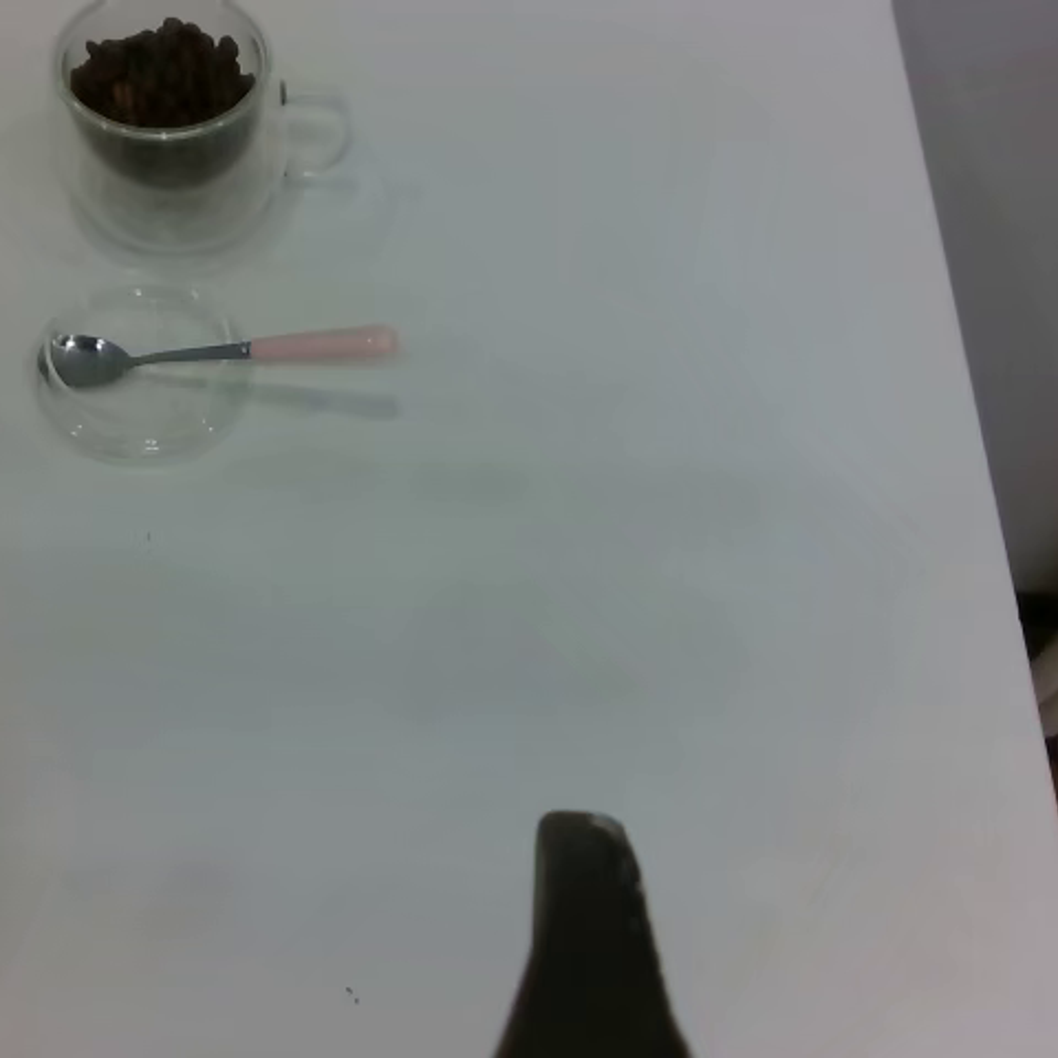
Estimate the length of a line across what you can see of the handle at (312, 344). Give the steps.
True size ≈ 6.0 cm
Endpoints: (251, 347), (397, 340)
Apparent size = sqrt((397 - 251)^2 + (347 - 340)^2) = 146 px
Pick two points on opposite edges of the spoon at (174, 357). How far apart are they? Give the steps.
True size ≈ 14.0 cm
Endpoints: (51, 362), (395, 350)
Apparent size = sqrt((395 - 51)^2 + (362 - 350)^2) = 344 px
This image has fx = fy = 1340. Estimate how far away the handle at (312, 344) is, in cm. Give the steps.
Distance from the camera = focal length * true size / apparent size = 1340 * 6.0 / 146 = 55.1 cm
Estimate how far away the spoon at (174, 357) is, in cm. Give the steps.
Distance from the camera = focal length * true size / apparent size = 1340 * 14.0 / 344 = 54.5 cm
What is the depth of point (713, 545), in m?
0.520
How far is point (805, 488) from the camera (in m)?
0.534
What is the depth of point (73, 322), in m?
0.557
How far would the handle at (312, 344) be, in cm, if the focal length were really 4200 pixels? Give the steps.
Distance from the camera = focal length * true size / apparent size = 4200 * 6.0 / 146 = 172.6 cm
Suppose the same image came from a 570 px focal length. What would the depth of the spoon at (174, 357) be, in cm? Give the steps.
Distance from the camera = focal length * true size / apparent size = 570 * 14.0 / 344 = 23.2 cm
